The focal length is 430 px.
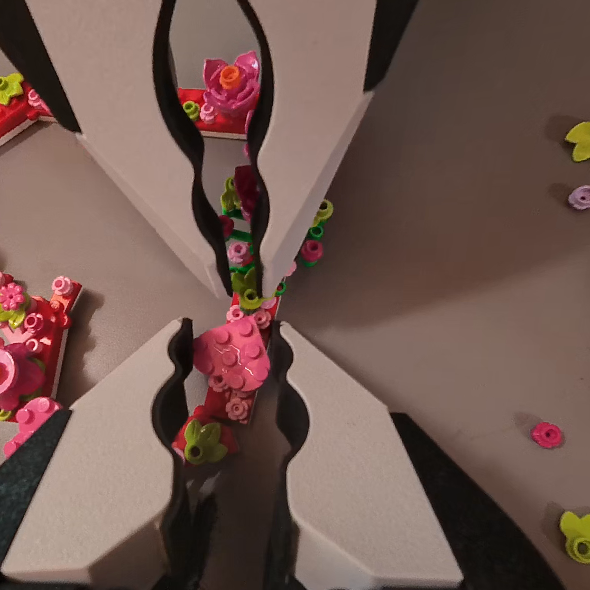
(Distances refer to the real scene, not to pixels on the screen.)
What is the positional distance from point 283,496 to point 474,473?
9.0 centimetres

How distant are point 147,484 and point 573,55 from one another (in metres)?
0.214

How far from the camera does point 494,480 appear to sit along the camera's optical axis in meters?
0.136

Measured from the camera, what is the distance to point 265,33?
0.292 ft

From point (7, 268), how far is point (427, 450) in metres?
0.175

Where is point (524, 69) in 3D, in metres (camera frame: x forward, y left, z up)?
(0.194, -0.082, 0.080)

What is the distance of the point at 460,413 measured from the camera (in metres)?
0.144

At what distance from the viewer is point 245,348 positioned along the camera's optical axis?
13.5cm

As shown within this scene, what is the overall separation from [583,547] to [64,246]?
0.209 meters

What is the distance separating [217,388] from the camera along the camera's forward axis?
0.445ft

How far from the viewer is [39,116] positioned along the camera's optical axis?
194 millimetres

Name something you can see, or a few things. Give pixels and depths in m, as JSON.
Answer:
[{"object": "pink heart brick", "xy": [232, 358], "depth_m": 0.134}, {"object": "lilac flower", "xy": [583, 196], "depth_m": 0.170}, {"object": "magenta flower", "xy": [545, 435], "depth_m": 0.139}, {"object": "long red Lego strip", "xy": [222, 403], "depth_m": 0.137}]

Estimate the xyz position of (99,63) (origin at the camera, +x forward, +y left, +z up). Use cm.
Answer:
(8.7, 3.9, 4.4)

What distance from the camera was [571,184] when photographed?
0.175 m

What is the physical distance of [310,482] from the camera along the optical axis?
0.243 ft
